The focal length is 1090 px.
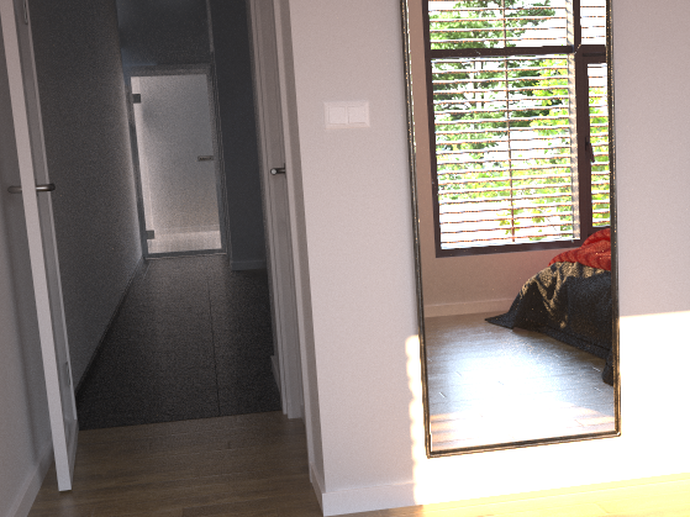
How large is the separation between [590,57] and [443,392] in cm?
118

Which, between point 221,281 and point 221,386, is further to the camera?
point 221,281

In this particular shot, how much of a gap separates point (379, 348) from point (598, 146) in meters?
0.97

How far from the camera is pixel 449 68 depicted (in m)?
3.45

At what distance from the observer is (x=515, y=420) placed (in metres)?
3.59

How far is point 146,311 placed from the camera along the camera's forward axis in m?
8.51

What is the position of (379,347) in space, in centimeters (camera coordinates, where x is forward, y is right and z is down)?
(352, 11, 29)

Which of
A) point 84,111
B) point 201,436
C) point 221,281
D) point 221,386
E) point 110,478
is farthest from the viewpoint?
point 221,281

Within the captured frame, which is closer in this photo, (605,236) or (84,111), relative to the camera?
(605,236)

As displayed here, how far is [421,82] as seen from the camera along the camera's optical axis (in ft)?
11.3

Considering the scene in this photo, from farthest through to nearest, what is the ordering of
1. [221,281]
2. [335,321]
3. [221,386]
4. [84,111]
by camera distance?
1. [221,281]
2. [84,111]
3. [221,386]
4. [335,321]

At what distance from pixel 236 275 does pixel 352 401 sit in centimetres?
708

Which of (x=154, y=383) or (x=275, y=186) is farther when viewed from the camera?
(x=154, y=383)

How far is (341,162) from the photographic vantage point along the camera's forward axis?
11.3ft

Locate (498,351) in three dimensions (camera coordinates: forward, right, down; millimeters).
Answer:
(3559, 503, 304)

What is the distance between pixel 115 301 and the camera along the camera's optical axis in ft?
27.7

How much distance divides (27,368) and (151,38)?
8.74 meters

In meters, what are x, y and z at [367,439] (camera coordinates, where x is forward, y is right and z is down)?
(3.55, 0.07, 0.59)

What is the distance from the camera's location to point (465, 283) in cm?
352

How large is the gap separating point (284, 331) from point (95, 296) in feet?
8.26

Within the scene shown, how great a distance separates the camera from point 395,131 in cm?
346

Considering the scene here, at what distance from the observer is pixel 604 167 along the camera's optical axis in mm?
3548

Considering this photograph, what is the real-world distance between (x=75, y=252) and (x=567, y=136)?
136 inches
